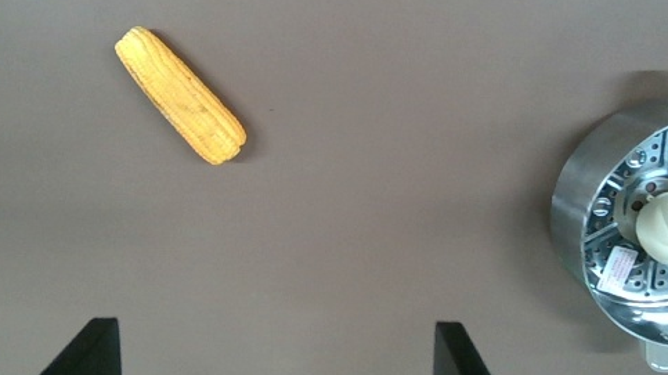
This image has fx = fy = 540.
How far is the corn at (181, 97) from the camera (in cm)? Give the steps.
Physical span ≈ 15.3 cm
Endpoints: (124, 35), (234, 155)
Span in the image = √((234 − 124)² + (155 − 35)²) = 163 px
Distance = focal length × physical span / span in the image = 540 × 15.3 / 163 = 50.7 cm
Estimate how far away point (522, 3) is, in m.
0.519
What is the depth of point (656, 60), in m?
0.528
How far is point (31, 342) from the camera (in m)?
0.620
